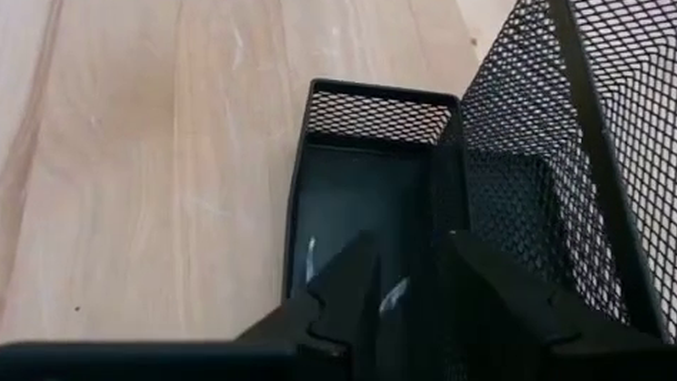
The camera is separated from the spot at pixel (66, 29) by 19.6 cm.
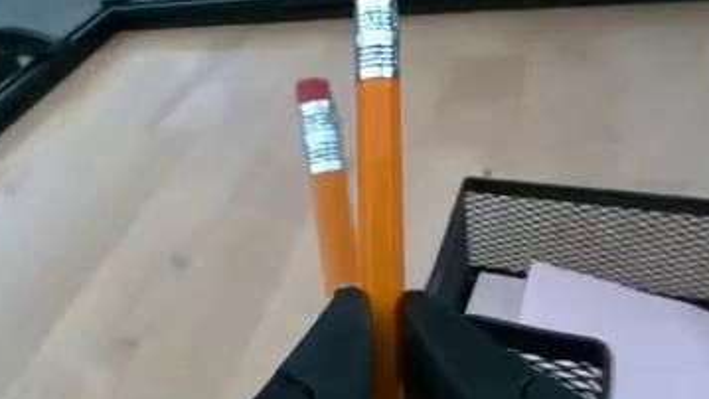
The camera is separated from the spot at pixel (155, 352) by 25.8 cm.
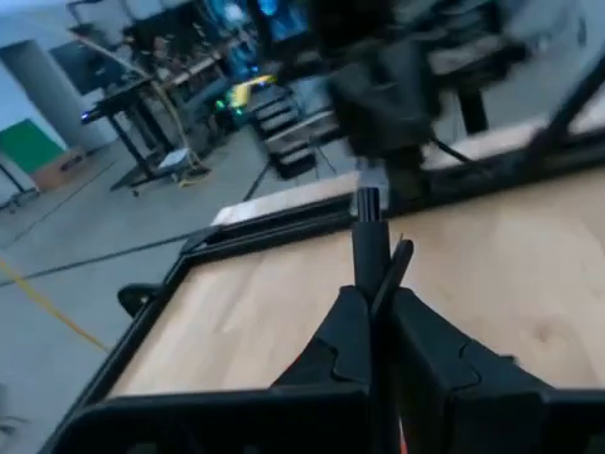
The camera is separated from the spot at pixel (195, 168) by 411.2 cm.
